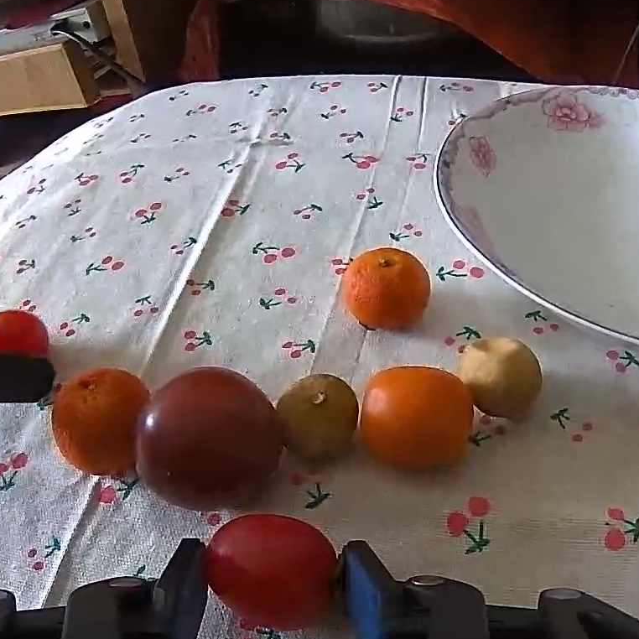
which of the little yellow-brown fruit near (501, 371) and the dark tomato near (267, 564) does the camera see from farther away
the little yellow-brown fruit
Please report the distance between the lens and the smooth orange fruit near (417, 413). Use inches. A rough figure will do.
7 inches
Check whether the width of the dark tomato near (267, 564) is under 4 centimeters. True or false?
true
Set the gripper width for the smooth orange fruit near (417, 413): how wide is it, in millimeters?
32 millimeters
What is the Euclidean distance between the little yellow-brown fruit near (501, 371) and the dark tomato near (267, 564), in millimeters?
95 millimeters
